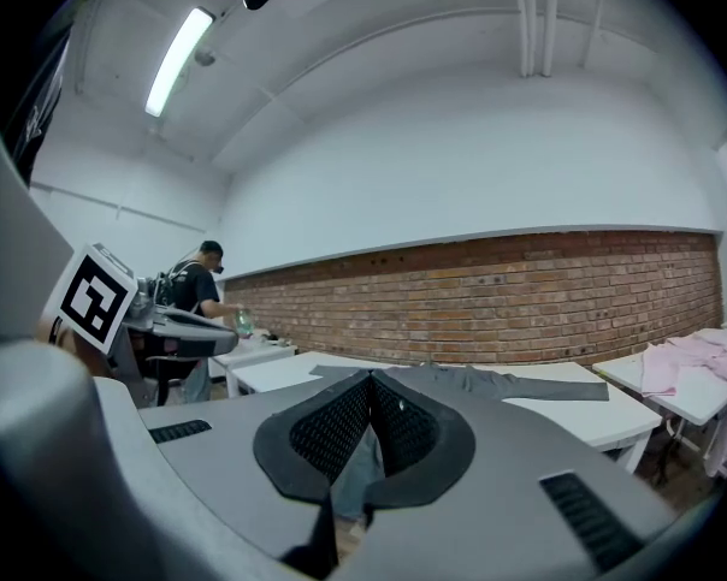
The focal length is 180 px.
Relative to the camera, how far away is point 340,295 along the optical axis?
128.8 centimetres

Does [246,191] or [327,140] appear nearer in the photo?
[327,140]

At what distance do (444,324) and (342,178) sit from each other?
1208 millimetres

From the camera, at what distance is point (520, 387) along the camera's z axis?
0.48 meters

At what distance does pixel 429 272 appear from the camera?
3.316ft

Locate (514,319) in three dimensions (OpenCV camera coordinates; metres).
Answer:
(0.782, 0.156, 0.771)

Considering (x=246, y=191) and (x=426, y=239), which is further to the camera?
(x=246, y=191)

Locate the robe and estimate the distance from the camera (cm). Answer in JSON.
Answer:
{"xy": [492, 381], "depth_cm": 56.0}

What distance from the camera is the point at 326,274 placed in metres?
1.36

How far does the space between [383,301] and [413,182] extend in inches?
29.47

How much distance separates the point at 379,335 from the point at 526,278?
0.90 m

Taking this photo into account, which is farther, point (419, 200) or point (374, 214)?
point (374, 214)

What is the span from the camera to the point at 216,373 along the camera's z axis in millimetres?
2086

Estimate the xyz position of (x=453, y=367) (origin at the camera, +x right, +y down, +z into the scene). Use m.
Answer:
(0.442, 0.387, 0.810)

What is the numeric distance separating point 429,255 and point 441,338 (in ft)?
1.58

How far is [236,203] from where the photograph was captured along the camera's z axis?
2081 mm

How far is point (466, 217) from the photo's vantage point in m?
0.80

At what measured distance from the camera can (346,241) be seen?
113.2 cm
